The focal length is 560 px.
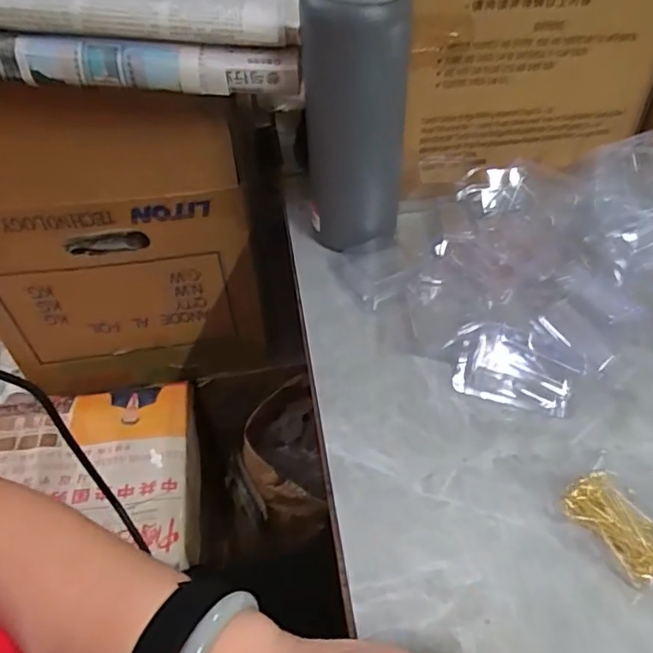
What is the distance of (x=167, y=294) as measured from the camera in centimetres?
75.3

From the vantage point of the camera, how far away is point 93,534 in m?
0.341

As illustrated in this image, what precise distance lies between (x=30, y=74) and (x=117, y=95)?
0.309 feet

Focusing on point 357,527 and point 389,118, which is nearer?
point 357,527

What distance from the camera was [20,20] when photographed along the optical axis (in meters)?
0.457

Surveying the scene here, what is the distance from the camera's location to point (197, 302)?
771 mm

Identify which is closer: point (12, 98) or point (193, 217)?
point (12, 98)

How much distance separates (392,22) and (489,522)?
0.352 meters

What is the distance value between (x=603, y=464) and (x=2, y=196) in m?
0.623

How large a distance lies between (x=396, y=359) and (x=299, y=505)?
34.9 cm

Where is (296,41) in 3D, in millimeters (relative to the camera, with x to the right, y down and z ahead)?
(-20, -234, 476)

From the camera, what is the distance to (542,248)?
461mm

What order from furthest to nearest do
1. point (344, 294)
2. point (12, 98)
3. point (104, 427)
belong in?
point (104, 427)
point (12, 98)
point (344, 294)

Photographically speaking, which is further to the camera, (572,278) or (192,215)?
(192,215)

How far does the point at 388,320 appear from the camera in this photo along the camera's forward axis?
0.477 m

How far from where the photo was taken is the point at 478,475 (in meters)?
0.376

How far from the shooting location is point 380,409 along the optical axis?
0.420 m

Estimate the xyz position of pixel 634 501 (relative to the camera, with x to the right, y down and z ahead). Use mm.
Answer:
(206, 117, 347)

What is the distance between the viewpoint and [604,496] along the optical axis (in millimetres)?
349

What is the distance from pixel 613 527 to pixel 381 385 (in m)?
0.190

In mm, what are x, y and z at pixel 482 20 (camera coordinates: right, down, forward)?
(140, -268, 485)

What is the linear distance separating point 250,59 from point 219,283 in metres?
0.325

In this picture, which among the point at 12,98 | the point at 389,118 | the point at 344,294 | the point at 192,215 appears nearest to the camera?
the point at 389,118
